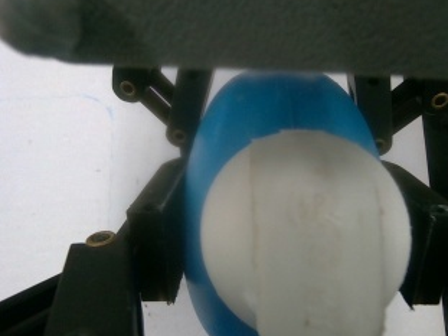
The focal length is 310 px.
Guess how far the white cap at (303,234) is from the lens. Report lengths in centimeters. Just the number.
5.0

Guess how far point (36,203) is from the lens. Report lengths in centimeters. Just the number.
30.6

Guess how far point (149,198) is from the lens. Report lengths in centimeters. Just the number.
8.0

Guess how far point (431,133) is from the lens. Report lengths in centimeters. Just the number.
40.4

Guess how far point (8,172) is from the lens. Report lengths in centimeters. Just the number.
31.4

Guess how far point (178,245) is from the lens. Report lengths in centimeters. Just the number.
8.2

